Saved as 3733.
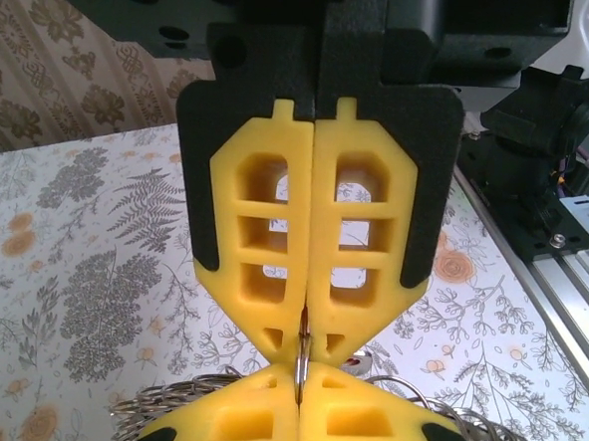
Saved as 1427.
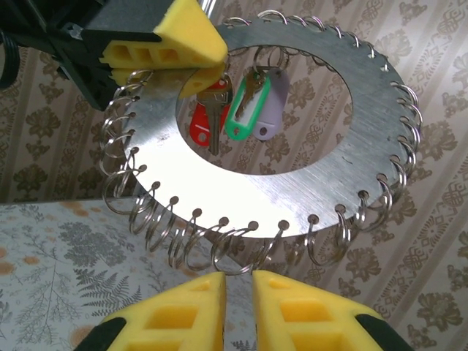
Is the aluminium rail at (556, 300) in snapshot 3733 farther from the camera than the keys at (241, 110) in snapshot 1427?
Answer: yes
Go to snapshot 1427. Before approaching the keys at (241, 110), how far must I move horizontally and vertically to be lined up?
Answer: 3 mm right, then 31 mm up
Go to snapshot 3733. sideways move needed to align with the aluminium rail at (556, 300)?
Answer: 236 mm right
